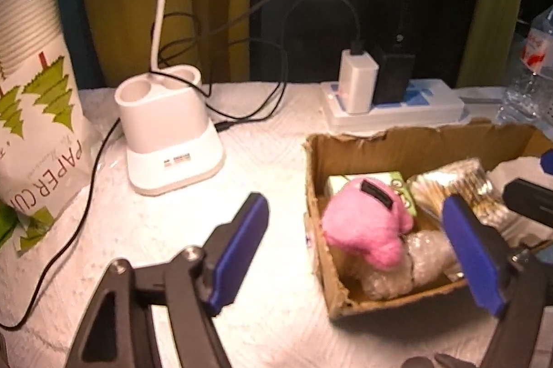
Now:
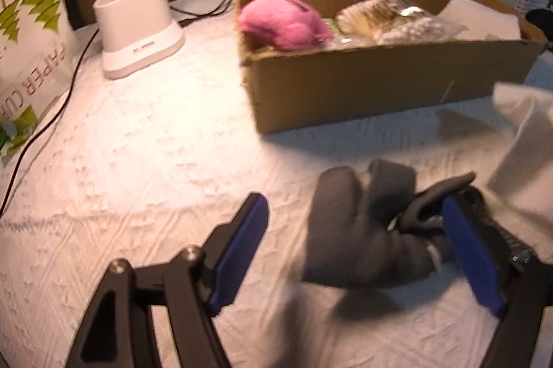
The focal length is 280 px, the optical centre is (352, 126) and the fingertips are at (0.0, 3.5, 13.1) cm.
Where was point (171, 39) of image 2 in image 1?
[211, 157]
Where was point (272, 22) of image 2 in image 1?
[364, 243]
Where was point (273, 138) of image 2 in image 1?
[344, 323]
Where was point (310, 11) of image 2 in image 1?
[394, 200]
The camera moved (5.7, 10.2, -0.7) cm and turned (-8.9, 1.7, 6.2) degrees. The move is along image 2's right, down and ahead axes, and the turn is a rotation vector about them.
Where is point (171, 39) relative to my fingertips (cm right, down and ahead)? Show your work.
Same point in image 1: (211, 157)
Lens distortion: too large to triangulate
Depth by eye ≈ 24.8 cm
Right of the camera ≈ -19.8 cm
Down from the camera ≈ -9.6 cm
Offset = (right, down, depth) - fingertips = (-19.8, -9.6, 24.8) - (0.0, 3.5, 13.1) = (-19.8, -13.1, 11.7) cm
Between the fingers? no
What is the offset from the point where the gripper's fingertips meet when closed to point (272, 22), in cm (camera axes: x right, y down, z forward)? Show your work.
Same point in image 1: (364, 243)
Lens distortion: too large to triangulate
Depth by eye ≈ 15.6 cm
Right of the camera ≈ -4.9 cm
Down from the camera ≈ -6.3 cm
Offset = (right, down, depth) - fingertips = (-4.9, -6.3, 15.6) - (0.0, 3.5, 13.1) = (-4.9, -9.8, 2.5) cm
Between the fingers? no
